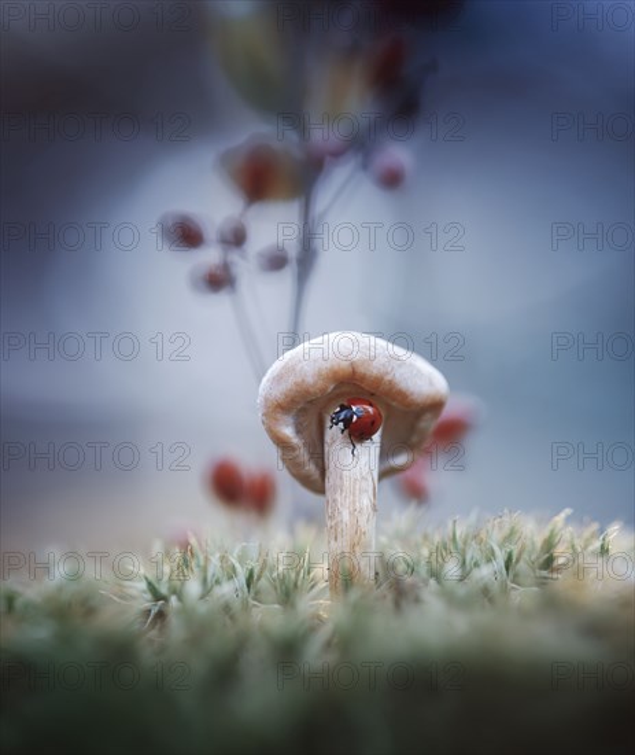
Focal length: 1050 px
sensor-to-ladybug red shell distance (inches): 6
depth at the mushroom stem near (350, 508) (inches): 6
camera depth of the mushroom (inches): 6
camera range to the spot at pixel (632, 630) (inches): 4
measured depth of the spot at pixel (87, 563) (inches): 6
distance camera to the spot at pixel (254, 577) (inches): 5
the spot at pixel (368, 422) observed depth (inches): 6
